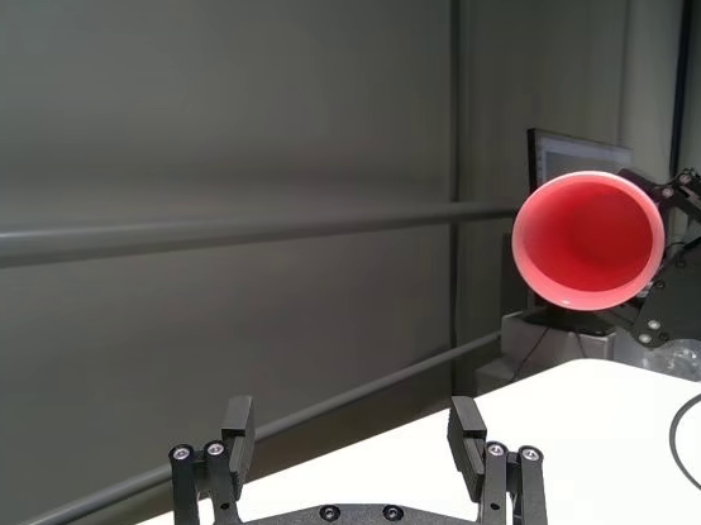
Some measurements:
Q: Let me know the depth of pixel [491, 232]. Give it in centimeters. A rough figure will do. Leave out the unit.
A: 162
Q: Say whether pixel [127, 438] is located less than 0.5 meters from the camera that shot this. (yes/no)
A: No.
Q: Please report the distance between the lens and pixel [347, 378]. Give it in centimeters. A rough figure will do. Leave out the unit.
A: 124
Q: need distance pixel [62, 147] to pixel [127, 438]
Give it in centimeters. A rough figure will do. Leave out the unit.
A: 50
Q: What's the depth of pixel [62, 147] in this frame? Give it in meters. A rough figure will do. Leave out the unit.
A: 0.73
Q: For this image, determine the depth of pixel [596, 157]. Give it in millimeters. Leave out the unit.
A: 1349
